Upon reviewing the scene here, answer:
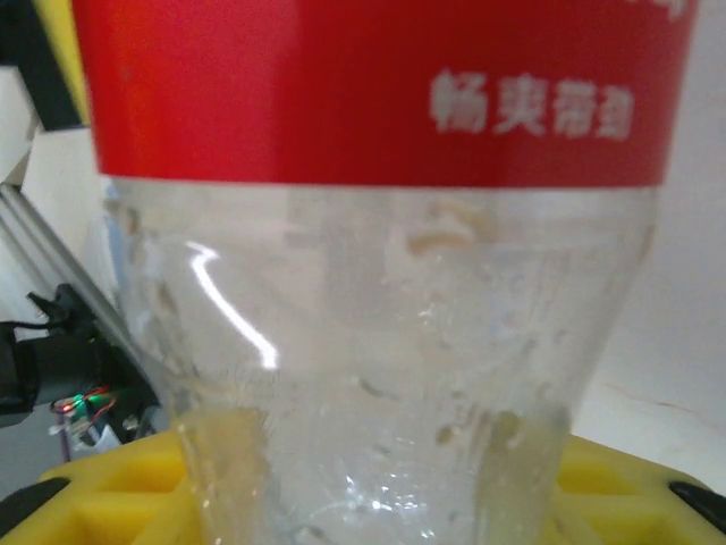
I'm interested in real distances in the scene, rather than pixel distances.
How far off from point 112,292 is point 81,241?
0.083 metres

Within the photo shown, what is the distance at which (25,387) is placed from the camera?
0.378 meters

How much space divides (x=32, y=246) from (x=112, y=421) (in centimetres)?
25.6

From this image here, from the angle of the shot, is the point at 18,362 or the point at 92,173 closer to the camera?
the point at 18,362

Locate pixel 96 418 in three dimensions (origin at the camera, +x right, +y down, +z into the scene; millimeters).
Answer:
(-267, 148, 447)

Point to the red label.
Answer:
[374, 91]

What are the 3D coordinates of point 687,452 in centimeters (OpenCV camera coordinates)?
(14.2, 7.8, 19.2)

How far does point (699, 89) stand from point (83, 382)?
19.95 inches

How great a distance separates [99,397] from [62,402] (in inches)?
1.36

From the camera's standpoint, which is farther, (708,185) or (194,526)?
(708,185)

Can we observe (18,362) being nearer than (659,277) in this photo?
No

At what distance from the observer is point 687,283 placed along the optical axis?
0.624 ft

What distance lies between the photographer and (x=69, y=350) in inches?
16.40

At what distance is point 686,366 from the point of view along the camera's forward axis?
19.1cm

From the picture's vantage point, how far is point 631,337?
20.2cm

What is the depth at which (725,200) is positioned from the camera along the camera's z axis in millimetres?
183

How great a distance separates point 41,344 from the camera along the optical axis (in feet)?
1.324

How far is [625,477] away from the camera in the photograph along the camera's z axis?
6.6 cm
